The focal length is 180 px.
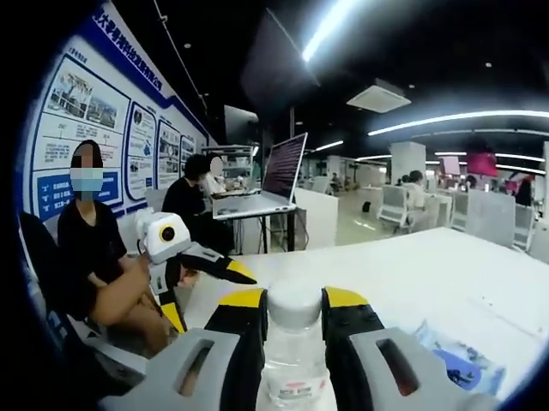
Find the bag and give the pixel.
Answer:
(459, 358)

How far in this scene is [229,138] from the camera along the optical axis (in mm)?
1300

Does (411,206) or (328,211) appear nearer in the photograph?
(328,211)

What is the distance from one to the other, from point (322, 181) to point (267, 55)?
7.698 ft

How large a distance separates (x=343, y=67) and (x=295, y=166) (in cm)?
278.0

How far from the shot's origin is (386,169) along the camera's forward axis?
4904mm

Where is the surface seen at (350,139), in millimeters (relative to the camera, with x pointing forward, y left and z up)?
(4975, -1706, 2071)

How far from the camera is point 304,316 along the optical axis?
0.312 feet

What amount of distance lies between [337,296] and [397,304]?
0.308m

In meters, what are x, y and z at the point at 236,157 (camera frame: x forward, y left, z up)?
(4.749, 1.575, 1.428)

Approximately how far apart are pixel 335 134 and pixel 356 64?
3.012 meters

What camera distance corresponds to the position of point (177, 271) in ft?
0.777

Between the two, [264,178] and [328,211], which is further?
[328,211]

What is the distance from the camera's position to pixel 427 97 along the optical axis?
7.540 feet

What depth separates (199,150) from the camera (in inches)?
165.03

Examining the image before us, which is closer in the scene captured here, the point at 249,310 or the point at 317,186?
the point at 249,310

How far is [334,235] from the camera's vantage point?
2.132m

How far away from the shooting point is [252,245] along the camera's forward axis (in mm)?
1772
